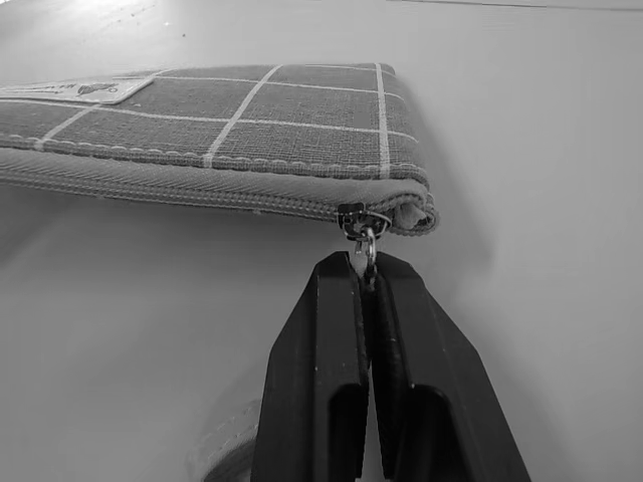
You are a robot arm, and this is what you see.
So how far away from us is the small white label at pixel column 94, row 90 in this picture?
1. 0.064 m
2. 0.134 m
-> 2
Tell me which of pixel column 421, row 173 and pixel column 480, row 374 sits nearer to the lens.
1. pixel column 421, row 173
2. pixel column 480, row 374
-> 2
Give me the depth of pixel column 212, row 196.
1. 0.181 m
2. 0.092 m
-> 2
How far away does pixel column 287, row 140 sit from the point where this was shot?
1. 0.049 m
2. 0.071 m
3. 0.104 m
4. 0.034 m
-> 3
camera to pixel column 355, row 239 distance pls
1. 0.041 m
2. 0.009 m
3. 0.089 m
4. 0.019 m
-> 3
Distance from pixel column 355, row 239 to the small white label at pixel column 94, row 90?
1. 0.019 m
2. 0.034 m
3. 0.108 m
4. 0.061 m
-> 3
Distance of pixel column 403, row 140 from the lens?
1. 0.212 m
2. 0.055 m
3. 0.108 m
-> 3
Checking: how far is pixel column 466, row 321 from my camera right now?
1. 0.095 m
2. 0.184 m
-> 1
